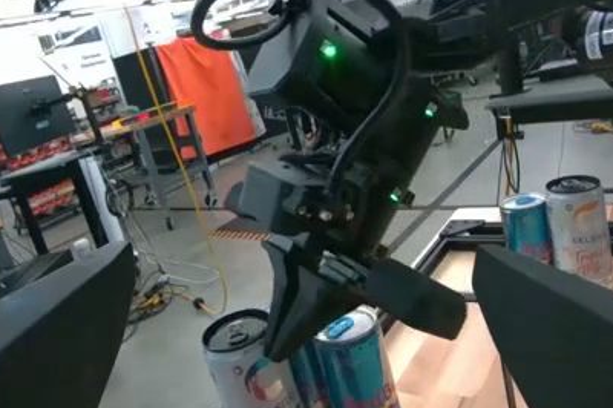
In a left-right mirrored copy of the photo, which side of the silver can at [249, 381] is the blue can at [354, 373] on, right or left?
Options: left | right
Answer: left
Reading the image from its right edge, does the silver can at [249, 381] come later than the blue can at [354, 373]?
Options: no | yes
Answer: yes
